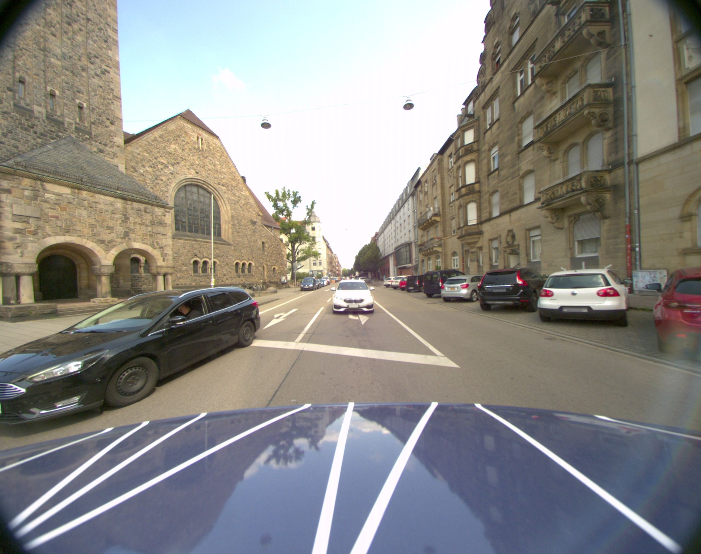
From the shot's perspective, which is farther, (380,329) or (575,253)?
(575,253)

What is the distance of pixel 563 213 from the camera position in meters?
13.1

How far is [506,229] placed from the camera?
1798cm

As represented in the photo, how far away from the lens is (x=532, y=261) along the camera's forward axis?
1589 centimetres

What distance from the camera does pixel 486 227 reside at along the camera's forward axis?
2052 cm

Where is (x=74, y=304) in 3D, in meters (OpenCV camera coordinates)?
(-16.22, 1.45, 14.39)

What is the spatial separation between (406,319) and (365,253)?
228 ft

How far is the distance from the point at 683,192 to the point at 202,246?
32.8 metres

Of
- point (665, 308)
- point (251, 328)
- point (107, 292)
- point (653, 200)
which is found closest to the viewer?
point (665, 308)

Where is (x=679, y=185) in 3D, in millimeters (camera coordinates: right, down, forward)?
(11383, -3273, 8555)

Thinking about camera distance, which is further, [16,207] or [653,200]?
[16,207]

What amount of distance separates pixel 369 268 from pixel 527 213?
6347 cm

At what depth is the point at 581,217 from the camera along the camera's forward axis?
1242cm

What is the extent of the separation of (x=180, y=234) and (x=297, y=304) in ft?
56.1

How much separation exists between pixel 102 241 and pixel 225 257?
1537 centimetres

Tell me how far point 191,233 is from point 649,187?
3284 cm

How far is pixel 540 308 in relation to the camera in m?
7.12

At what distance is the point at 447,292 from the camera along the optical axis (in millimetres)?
13527

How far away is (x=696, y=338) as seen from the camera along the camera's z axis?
12.0 ft

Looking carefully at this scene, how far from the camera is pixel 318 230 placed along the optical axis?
75033mm

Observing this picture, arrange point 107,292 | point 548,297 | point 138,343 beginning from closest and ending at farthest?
point 138,343 < point 548,297 < point 107,292

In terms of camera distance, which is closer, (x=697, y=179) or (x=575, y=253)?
(x=697, y=179)

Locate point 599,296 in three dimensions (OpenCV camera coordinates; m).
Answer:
(6.09, 0.41, 6.06)
